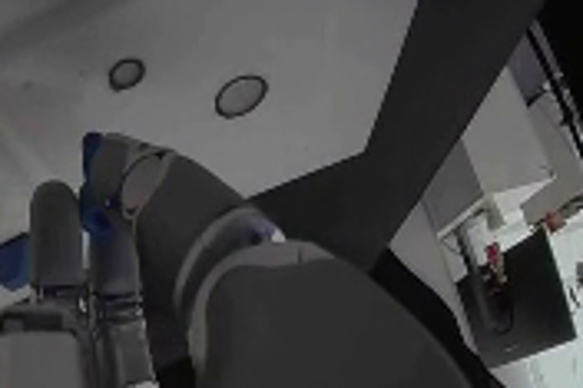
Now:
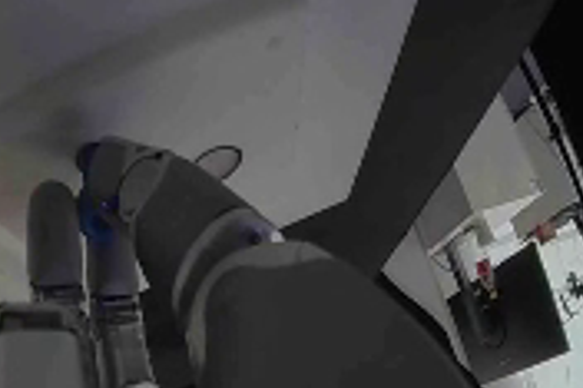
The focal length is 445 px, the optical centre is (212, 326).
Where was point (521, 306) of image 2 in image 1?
[529, 292]
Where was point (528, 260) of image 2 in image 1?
[537, 247]
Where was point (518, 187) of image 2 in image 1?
[528, 172]
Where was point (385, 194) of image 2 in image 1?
[401, 150]
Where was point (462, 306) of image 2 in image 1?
[470, 289]
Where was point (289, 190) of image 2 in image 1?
[311, 131]
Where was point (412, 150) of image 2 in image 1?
[428, 105]
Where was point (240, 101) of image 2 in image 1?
[269, 29]
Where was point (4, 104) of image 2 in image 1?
[46, 13]
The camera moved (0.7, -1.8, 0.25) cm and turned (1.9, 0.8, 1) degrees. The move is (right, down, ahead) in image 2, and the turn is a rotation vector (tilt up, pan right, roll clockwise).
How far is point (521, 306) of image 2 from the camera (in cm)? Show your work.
Match in image 1: (529, 292)
Lens distortion: too large to triangulate
Estimated depth ≈ 148.2 cm
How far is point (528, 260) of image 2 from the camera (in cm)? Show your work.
Match in image 1: (537, 247)
Lens distortion: too large to triangulate
Estimated depth ≈ 144.0 cm
